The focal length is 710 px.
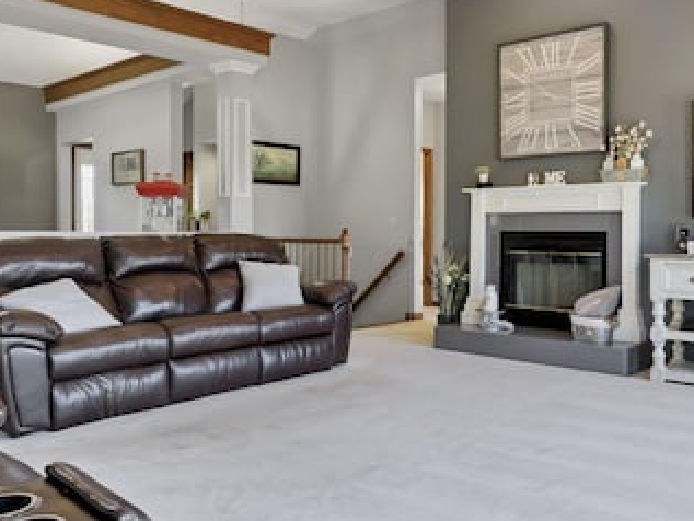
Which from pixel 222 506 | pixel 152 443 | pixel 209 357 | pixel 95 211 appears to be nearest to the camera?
pixel 222 506

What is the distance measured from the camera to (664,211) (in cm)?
500

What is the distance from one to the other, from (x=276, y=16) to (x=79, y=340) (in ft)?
16.8

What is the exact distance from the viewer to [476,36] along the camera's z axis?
20.8 feet

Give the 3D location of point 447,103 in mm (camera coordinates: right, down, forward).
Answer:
(955, -1461, 6581)

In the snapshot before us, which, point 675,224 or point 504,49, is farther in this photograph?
point 504,49

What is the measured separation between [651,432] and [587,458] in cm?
57

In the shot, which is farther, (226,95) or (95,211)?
(95,211)

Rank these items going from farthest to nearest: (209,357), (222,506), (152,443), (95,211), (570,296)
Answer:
(95,211)
(570,296)
(209,357)
(152,443)
(222,506)

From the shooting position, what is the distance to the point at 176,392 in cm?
430

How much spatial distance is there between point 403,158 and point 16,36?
4.34m

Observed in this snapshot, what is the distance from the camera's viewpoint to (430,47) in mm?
7400

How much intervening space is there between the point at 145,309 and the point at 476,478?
2687 mm

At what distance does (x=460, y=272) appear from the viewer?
629 cm

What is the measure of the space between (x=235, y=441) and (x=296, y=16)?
5780 mm

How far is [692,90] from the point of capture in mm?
4885

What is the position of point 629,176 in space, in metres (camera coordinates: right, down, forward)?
(2.11, -0.63, 5.08)

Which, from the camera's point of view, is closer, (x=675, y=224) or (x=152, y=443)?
(x=152, y=443)

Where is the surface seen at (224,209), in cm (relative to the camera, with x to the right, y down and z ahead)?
(-118, -51, 727)

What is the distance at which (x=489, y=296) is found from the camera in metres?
5.77

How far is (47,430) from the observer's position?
3854 millimetres

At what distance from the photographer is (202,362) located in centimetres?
443

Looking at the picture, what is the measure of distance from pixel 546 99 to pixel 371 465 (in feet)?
12.6
